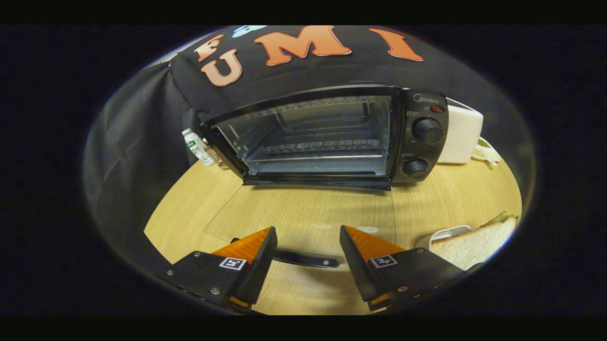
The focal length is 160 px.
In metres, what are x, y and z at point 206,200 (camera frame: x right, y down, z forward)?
(-0.277, 0.074, 0.354)

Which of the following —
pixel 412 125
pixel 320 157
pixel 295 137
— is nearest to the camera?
pixel 412 125

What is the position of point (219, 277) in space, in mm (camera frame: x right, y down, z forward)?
(-44, 58, 52)

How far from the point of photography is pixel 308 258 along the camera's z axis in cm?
18.2

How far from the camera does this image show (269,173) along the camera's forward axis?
0.30m

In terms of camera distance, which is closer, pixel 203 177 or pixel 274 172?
pixel 274 172

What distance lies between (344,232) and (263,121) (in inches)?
13.00

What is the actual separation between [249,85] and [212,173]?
1.531 ft

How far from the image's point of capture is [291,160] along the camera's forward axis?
0.33 meters

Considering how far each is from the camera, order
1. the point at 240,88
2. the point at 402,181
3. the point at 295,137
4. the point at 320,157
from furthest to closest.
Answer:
the point at 240,88 > the point at 295,137 > the point at 320,157 > the point at 402,181

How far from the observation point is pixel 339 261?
0.558 ft

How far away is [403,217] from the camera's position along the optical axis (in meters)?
0.18

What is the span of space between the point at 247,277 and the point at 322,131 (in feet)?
1.19

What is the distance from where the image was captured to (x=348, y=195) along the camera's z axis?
9.52 inches

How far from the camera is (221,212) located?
0.992 feet

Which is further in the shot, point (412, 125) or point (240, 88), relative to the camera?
point (240, 88)

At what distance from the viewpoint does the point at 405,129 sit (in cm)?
12.7

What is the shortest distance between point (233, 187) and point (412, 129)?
14.97 inches

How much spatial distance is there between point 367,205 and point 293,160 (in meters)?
0.18

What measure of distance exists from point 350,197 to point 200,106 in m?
1.01

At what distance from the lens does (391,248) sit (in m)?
0.09

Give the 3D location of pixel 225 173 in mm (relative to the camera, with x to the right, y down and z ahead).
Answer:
(-247, -11, 419)

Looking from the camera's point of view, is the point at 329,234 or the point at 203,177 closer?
the point at 329,234
